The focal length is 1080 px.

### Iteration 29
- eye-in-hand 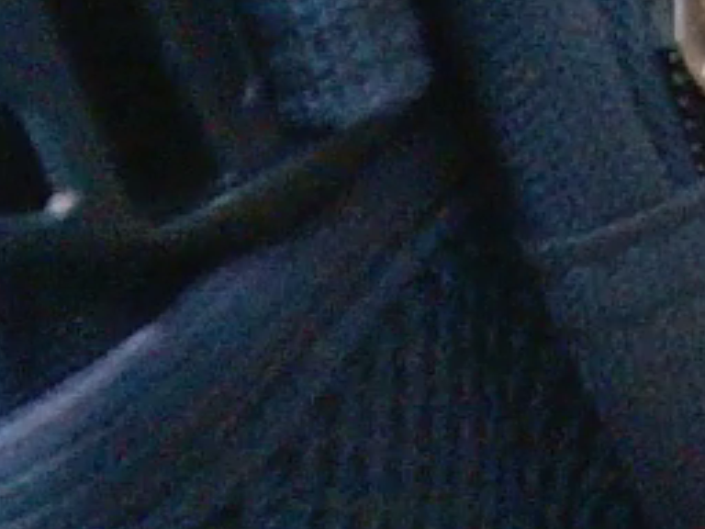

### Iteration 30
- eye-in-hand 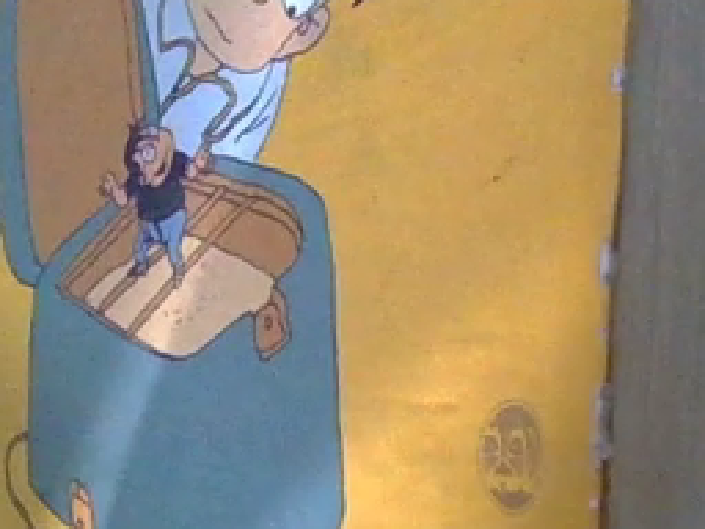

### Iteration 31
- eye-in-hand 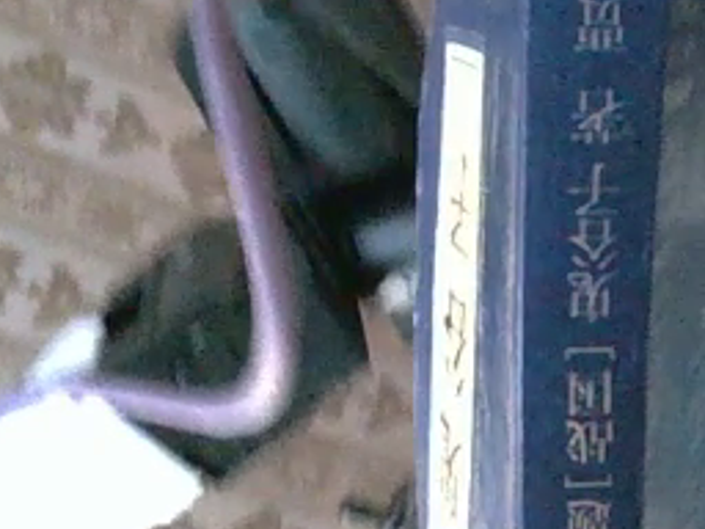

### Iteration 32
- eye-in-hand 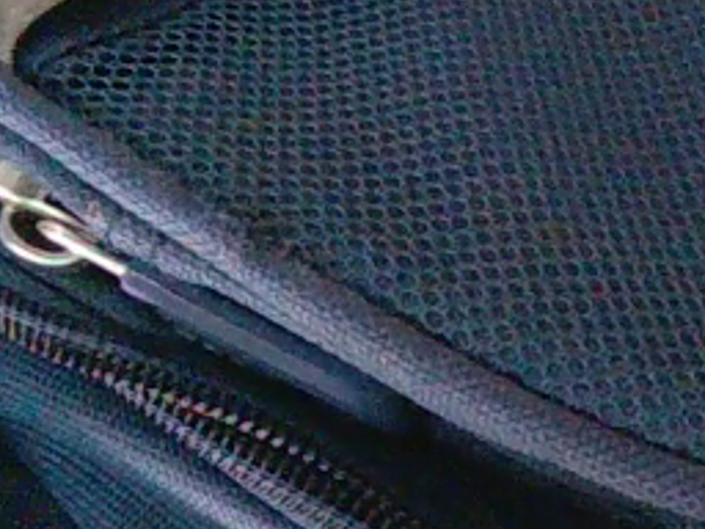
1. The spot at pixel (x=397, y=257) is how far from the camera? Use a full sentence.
The spot at pixel (x=397, y=257) appears at a camera distance of 3.7 inches.
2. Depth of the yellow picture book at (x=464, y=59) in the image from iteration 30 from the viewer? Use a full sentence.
The distance between the lens and the yellow picture book at (x=464, y=59) in the image from iteration 30 is 4.3 inches.
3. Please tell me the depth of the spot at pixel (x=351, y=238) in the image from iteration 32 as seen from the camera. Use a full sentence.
The spot at pixel (x=351, y=238) in the image from iteration 32 has a depth from the camera of 3.7 inches.
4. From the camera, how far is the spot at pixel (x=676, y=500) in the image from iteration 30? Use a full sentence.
From the lens, the spot at pixel (x=676, y=500) in the image from iteration 30 is about 3.8 inches away.
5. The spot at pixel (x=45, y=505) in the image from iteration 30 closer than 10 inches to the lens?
yes
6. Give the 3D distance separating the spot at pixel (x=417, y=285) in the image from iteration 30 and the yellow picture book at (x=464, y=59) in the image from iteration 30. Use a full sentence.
The direct distance between the spot at pixel (x=417, y=285) in the image from iteration 30 and the yellow picture book at (x=464, y=59) in the image from iteration 30 works out to 0.9 inches.
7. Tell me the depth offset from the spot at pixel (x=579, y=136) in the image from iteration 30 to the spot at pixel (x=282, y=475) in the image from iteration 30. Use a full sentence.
The depth offset of the spot at pixel (x=282, y=475) in the image from iteration 30 relative to the spot at pixel (x=579, y=136) in the image from iteration 30 is 0.9 inches.
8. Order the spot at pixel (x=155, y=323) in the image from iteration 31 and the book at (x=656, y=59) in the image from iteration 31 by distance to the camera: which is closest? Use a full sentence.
Depth-wise, of the spot at pixel (x=155, y=323) in the image from iteration 31 and the book at (x=656, y=59) in the image from iteration 31, the nearer is the book at (x=656, y=59) in the image from iteration 31.
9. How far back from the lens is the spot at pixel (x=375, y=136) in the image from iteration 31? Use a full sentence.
The z-distance from the camera to the spot at pixel (x=375, y=136) in the image from iteration 31 is 13.0 inches.
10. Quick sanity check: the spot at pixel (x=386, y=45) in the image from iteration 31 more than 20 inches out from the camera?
no
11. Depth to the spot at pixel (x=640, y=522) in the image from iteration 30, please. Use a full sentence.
The distance between the lens and the spot at pixel (x=640, y=522) in the image from iteration 30 is 3.6 inches.
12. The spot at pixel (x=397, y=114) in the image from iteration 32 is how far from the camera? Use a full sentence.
By my estimate, the spot at pixel (x=397, y=114) in the image from iteration 32 is 4.0 inches from the camera.
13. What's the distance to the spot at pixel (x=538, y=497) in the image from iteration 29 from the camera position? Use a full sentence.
Looking through the camera, the spot at pixel (x=538, y=497) in the image from iteration 29 is about 2.8 inches away.
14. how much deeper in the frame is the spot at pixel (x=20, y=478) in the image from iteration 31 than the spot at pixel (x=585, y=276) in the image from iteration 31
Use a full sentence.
Seen from the camera, the spot at pixel (x=20, y=478) in the image from iteration 31 lies further off than the spot at pixel (x=585, y=276) in the image from iteration 31 by about 12.3 inches.
